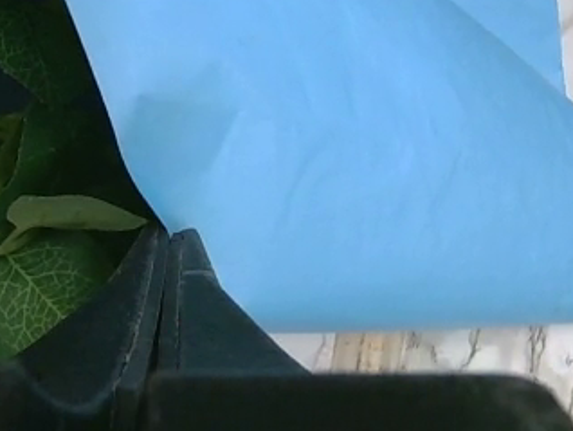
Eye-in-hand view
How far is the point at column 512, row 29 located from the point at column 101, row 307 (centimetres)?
25 cm

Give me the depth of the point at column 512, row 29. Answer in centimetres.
It's 30 cm away.

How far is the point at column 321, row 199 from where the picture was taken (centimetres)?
It's 18 cm away.

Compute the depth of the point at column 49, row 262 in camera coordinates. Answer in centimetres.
That's 17 cm.

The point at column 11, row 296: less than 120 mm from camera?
No

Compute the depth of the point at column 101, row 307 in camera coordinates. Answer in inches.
About 4 in.

